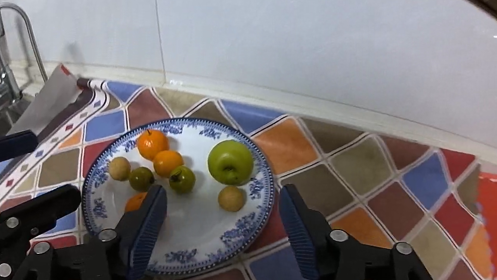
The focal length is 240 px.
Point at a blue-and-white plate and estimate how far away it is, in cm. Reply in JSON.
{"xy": [198, 236], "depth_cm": 20.8}
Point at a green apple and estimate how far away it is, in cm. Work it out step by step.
Position in the image: (231, 161)
Opposite edges: (207, 162), (253, 162)
Span in the image = 253 − 207 = 46 px
Real span ≈ 4.9 cm
Distance = focal length × real span / span in the image = 240 × 4.9 / 46 = 25.6 cm
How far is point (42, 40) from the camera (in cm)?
43.2
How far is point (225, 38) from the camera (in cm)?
29.4
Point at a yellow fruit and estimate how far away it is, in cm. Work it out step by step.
Position in the image: (231, 197)
Opposite edges: (221, 189), (240, 208)
Span in the image = √((240 − 221)² + (208 − 189)²) = 27 px
Real span ≈ 2.7 cm
Distance = focal length × real span / span in the image = 240 × 2.7 / 27 = 24.0 cm
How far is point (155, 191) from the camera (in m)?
0.109
